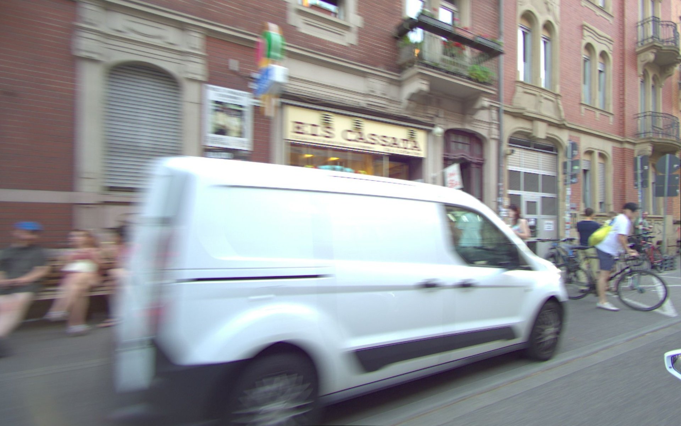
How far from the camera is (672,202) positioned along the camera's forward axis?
52.4ft

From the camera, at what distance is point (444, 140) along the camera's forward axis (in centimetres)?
899

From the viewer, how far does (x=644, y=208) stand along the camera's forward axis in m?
14.5

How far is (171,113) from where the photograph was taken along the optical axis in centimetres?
580

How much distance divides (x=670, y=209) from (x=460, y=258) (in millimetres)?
19034

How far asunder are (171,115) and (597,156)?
14.4 m

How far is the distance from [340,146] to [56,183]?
467 cm

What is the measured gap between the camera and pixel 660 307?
587 centimetres

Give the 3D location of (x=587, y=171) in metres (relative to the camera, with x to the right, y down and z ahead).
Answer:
(8.81, -1.54, 12.59)

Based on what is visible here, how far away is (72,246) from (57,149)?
1.34 metres

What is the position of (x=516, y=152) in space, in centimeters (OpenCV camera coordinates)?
(527, -185, 1063)

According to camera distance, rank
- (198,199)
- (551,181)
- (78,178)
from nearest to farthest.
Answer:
(198,199)
(78,178)
(551,181)

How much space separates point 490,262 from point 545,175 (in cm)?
1000

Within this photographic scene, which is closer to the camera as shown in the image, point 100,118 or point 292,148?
point 100,118

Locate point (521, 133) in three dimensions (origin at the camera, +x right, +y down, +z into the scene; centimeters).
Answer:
(548, -241, 1072)

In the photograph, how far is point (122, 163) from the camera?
5.41 metres

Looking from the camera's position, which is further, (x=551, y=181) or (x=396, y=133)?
(x=551, y=181)

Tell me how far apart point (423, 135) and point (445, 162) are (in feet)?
3.50

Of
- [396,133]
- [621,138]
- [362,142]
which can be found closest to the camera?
[362,142]

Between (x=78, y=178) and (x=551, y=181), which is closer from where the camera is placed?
(x=78, y=178)

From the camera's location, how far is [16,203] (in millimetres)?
4661

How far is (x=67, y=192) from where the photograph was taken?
16.1 feet

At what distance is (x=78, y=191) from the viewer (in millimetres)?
4931
